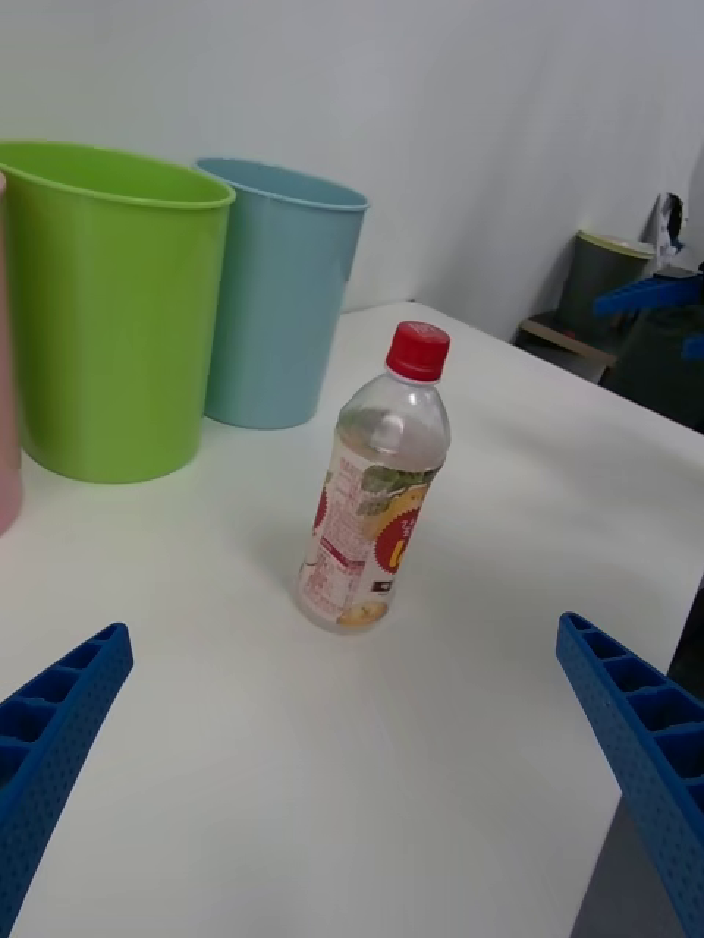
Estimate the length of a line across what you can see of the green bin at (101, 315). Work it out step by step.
Actual size: about 26.5 cm
Edge pixels: (72, 478), (120, 152)
Size in the image = sqrt((120 - 72)^2 + (478 - 152)^2) = 330 px
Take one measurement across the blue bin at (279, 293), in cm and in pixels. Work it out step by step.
Actual size: about 26.3 cm
Edge pixels: (282, 169), (282, 428)
Size in the image = 428 - 169 = 259 px
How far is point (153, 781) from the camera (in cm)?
28.8
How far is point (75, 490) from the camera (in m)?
0.45
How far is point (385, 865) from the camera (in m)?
0.28
